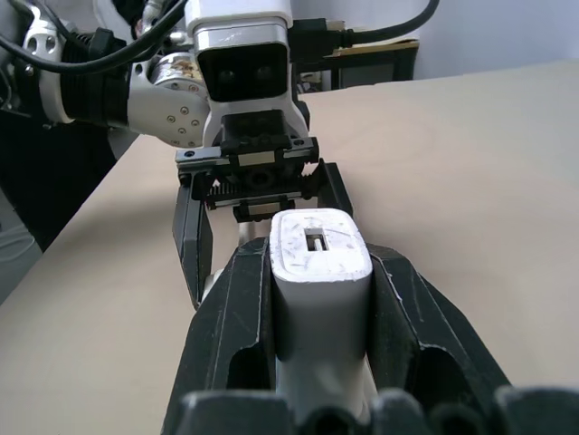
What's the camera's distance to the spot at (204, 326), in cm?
6.2
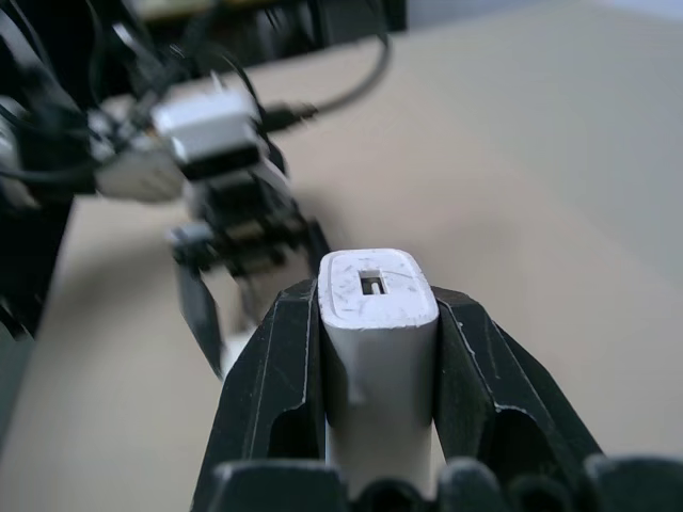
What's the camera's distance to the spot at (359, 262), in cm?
9.3
